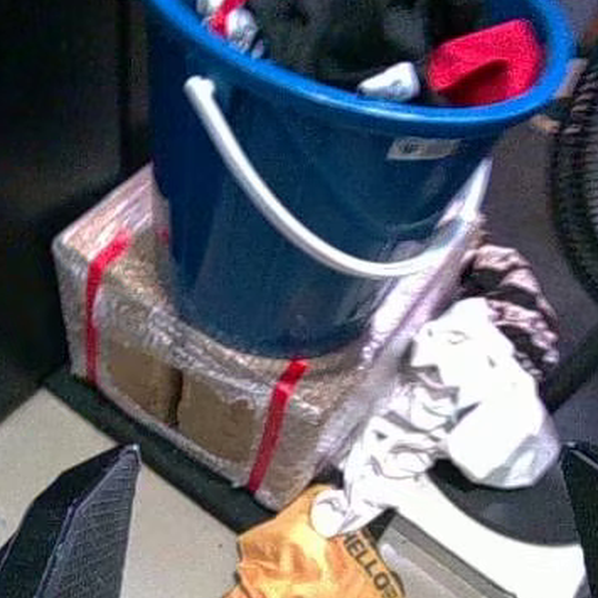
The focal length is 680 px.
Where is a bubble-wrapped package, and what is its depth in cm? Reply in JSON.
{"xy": [266, 420], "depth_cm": 65.1}
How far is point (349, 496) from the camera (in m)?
0.789
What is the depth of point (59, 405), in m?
0.848
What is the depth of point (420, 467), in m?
0.825
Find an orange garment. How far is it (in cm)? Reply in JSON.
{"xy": [312, 597], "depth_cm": 75.1}
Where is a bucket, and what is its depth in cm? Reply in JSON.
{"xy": [307, 189], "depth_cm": 43.3}
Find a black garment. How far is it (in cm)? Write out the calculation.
Pixel: (334, 29)
Endpoints: (261, 33), (467, 33)
Apparent size = 467 − 261 = 206 px
Physical size ≈ 14.7 cm
Distance from the camera = focal length × physical size / apparent size = 680 × 14.7 / 206 = 48.5 cm
